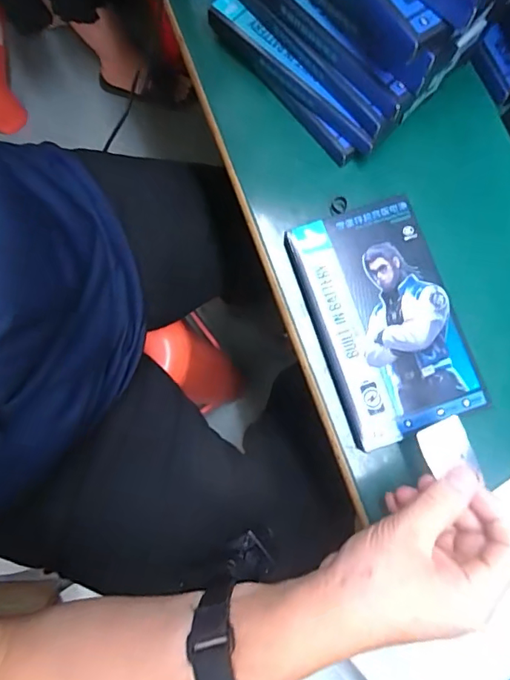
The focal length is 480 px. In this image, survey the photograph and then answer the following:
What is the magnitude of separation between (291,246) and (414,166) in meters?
0.16

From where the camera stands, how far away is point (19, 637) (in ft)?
1.02

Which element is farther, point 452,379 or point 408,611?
point 452,379

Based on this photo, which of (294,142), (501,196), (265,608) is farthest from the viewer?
(294,142)

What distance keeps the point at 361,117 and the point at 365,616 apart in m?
0.31

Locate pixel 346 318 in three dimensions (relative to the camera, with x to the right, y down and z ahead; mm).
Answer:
(65, -17, 339)

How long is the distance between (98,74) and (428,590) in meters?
1.24

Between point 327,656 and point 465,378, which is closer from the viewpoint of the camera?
point 327,656

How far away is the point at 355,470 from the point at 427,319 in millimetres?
117

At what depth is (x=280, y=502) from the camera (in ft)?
1.54

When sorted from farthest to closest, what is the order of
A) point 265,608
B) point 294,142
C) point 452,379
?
point 294,142 → point 452,379 → point 265,608

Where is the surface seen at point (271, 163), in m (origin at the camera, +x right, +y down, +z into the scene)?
(0.019, -0.193, 0.505)

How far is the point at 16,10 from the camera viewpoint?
0.87 m

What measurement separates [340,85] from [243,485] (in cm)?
36.0

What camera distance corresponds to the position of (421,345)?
335 millimetres

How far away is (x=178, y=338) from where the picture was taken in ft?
2.10

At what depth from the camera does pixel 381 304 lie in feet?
1.11

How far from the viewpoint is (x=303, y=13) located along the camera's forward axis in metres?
0.31

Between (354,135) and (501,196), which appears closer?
(354,135)

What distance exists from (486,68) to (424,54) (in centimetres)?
13.0

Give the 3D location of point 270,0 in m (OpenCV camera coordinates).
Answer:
(0.011, -0.241, 0.320)

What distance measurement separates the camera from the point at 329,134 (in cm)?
35.4

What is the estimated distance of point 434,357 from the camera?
334 mm
